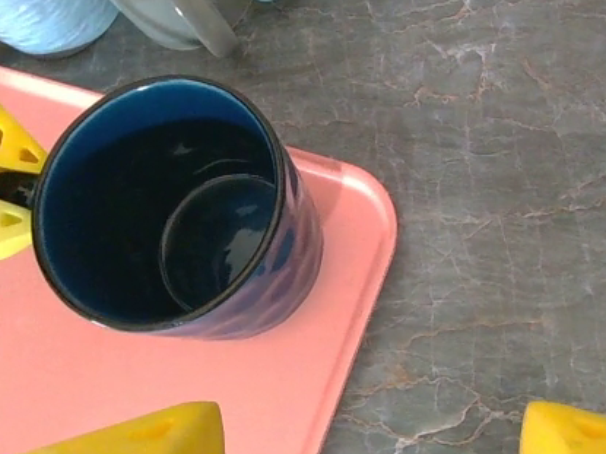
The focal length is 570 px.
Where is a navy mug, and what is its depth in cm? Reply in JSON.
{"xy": [175, 222], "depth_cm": 25.5}
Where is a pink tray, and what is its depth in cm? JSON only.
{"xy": [6, 375], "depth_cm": 30.1}
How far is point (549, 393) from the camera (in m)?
0.24
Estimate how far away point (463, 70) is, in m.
0.29
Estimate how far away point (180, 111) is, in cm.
21.7
